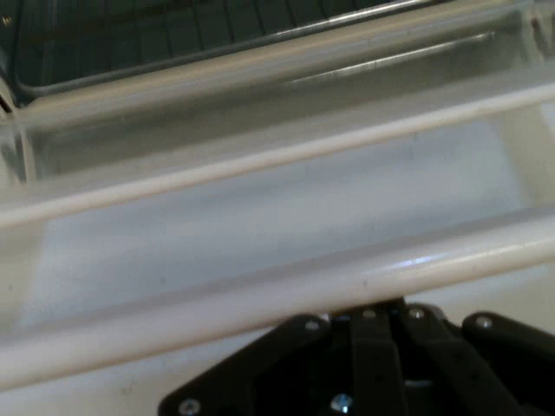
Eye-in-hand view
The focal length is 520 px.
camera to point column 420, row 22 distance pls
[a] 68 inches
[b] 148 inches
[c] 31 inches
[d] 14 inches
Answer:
d
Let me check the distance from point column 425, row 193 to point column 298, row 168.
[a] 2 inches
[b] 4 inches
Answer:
b
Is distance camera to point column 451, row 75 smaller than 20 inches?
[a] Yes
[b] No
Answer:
a
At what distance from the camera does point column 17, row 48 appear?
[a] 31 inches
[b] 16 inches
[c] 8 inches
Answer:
b
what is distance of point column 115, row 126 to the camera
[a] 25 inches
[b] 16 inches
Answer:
b
